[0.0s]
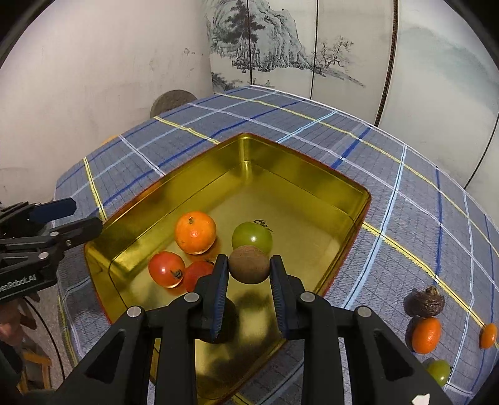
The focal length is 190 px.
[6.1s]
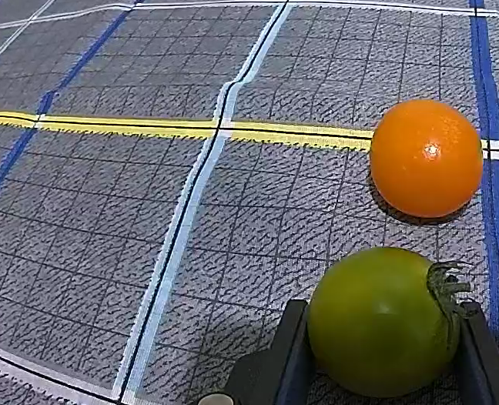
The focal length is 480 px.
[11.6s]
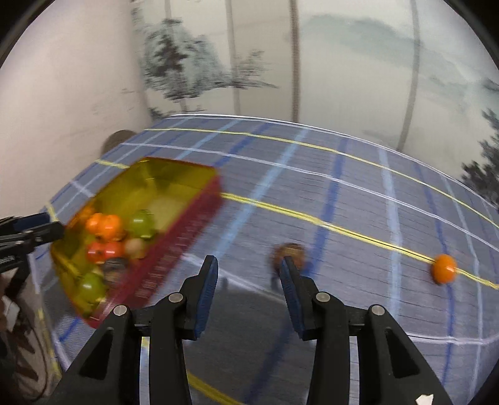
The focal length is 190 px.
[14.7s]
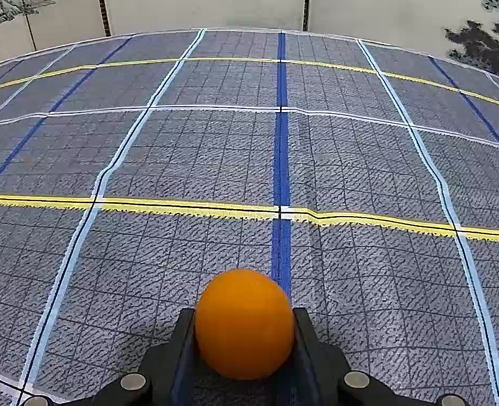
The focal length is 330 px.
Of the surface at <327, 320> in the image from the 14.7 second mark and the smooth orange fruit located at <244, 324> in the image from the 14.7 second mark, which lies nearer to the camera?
the smooth orange fruit located at <244, 324> in the image from the 14.7 second mark
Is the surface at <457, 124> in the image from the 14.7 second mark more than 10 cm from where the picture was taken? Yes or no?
yes
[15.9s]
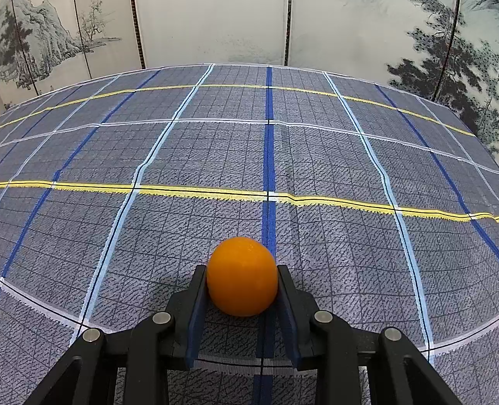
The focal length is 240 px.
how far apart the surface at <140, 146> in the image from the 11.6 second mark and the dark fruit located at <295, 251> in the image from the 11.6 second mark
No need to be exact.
about 51 cm
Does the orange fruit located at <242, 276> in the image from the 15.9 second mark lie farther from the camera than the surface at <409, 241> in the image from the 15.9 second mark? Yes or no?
no
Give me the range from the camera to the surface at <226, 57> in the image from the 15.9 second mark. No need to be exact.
about 67 cm
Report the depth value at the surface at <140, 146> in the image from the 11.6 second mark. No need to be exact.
about 47 cm
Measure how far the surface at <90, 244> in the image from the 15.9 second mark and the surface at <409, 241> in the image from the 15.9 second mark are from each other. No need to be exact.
about 23 cm
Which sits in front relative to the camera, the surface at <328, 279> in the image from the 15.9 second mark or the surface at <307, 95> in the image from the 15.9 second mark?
the surface at <328, 279> in the image from the 15.9 second mark
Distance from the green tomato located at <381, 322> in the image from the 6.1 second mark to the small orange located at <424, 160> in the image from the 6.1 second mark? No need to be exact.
about 5 cm
